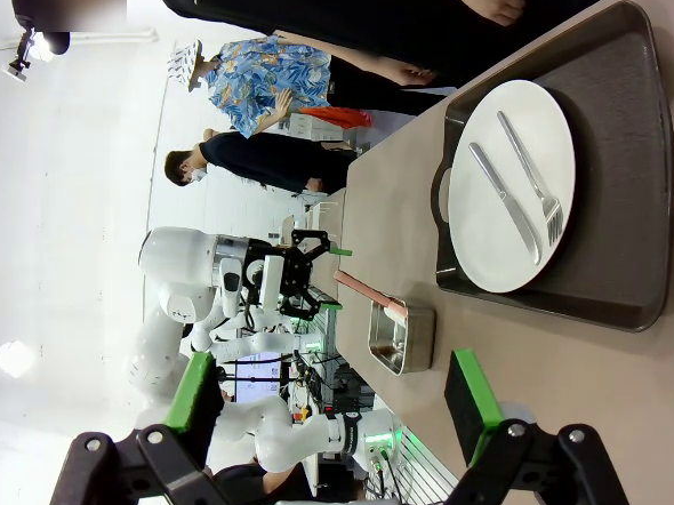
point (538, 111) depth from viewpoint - 41.0 cm.
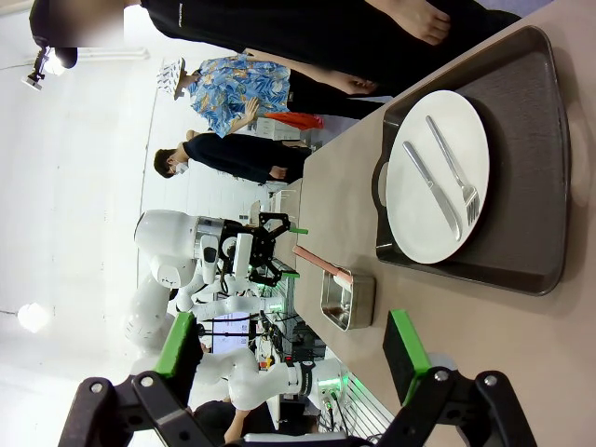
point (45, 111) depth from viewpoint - 339.6 cm.
